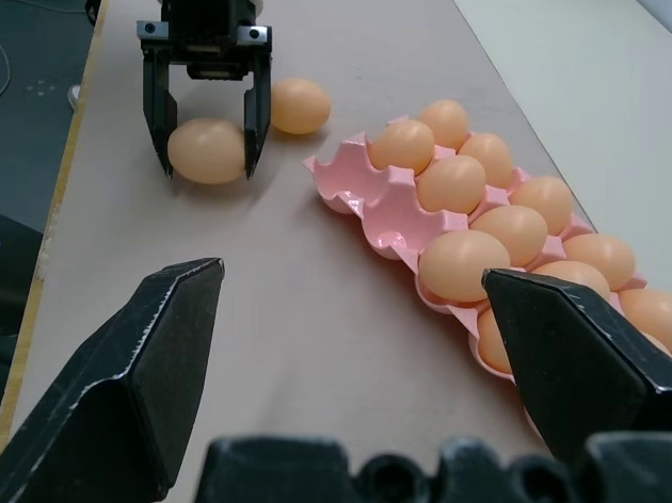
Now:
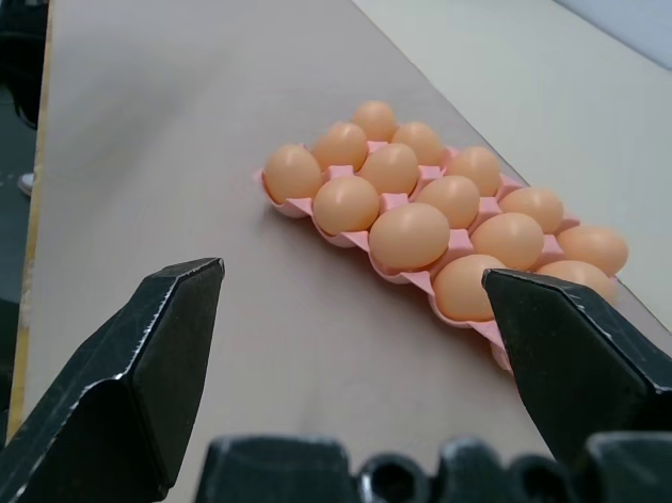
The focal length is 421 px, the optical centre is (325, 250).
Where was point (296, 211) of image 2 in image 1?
[343, 208]
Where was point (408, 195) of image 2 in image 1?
[467, 216]
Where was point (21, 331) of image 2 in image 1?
[36, 281]
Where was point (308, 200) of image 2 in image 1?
[360, 201]
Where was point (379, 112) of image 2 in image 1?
[453, 116]
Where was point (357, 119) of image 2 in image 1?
[427, 118]
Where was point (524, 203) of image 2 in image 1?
[592, 251]
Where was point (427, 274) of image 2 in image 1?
[475, 312]
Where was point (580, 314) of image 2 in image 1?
on the gripper
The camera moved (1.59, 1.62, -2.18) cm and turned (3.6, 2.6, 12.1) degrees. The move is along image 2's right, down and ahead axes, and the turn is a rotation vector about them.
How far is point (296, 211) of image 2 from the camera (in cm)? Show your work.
In image 1: (343, 208)
Lens distortion: small
Without the rotation = (343, 208) rotated by (-3.6, -2.6, -12.1) degrees = (318, 234)
Shift in y = 234 − 211 = 23 px
Pixels from centre = 234 − 250 = -16 px
Depth = (focal length × move down − pixels from centre × move ahead) ÷ shift = (421 × 1.62 − (-16) × (-2.18)) ÷ 23 = (682.02 − 34.88) ÷ 23 = 647.14 ÷ 23 = 28.1 cm
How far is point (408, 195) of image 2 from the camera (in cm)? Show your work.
In image 1: (467, 216)
Lens distortion: small
Without the rotation = (467, 216) rotated by (-3.6, -2.6, -12.1) degrees = (438, 216)
Shift in x = 438 − 408 = 30 px
Pixels from centre = 438 − 325 = 113 px
Depth = (focal length × move right − pixels from centre × move ahead) ÷ shift = (421 × 1.59 − 113 × (-2.18)) ÷ 30 = (669.39 − (-246.34)) ÷ 30 = 915.73 ÷ 30 = 30.5 cm
